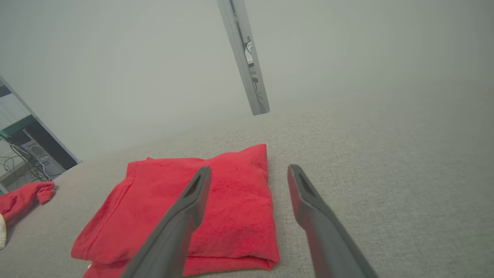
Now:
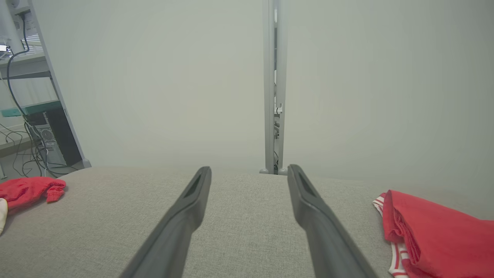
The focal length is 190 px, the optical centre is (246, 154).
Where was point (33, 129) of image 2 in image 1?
[21, 149]
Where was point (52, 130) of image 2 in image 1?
[40, 144]
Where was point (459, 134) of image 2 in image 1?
[449, 18]
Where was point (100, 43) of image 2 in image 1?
[39, 33]
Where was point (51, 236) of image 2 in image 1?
[48, 230]
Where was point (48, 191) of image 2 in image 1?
[38, 194]
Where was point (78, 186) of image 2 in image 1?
[67, 181]
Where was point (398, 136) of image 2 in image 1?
[384, 38]
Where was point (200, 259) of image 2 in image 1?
hidden
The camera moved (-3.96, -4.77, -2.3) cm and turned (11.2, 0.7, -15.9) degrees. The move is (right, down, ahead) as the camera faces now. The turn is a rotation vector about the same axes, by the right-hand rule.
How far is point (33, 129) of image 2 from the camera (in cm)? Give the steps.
In image 1: (21, 149)
Lens distortion: too large to triangulate
Estimated depth ≈ 123.6 cm
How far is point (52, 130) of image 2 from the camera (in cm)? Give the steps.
In image 1: (40, 144)
Lens distortion: too large to triangulate
Estimated depth ≈ 128.9 cm
